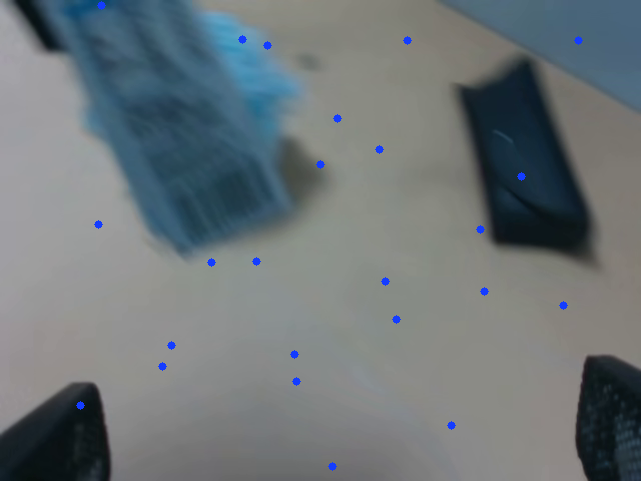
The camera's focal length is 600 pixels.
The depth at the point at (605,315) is 45 cm.
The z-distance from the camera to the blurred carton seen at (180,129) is 17 cm.
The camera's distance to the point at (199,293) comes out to 44 cm.
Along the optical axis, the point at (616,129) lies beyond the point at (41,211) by 9 cm.
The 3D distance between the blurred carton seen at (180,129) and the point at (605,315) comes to 39 cm.
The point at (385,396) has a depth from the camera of 41 cm.
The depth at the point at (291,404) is 40 cm.
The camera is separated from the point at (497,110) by 49 cm.
